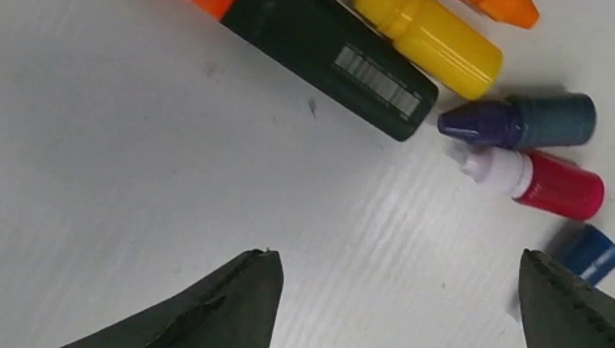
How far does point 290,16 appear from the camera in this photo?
0.582 feet

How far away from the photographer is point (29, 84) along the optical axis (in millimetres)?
186

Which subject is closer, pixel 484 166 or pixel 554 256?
pixel 484 166

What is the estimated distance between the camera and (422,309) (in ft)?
0.730

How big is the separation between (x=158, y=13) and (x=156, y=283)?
3.54 inches

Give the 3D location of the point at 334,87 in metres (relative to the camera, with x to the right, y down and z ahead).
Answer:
(0.010, -0.028, 0.187)

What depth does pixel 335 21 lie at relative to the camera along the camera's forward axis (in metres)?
0.181

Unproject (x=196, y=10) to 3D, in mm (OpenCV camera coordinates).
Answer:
(-34, -52, 188)

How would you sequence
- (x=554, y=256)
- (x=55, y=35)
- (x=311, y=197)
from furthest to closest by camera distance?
(x=554, y=256), (x=311, y=197), (x=55, y=35)

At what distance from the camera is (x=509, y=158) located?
198mm

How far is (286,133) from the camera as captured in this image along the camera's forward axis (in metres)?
0.200

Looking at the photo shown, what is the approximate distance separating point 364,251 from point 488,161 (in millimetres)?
58

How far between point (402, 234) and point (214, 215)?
0.229 feet

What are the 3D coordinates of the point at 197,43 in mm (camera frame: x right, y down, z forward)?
(-34, -42, 190)

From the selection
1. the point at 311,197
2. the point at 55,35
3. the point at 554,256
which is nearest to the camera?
the point at 55,35

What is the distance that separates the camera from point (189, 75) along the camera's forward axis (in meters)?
0.192

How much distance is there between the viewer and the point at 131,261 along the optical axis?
0.201 m

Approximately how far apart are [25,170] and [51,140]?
0.012 meters

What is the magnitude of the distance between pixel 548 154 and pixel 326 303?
107 mm

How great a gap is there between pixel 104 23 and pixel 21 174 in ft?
0.175

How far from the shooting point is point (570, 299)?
96 millimetres

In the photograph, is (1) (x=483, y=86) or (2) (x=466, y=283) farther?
(2) (x=466, y=283)
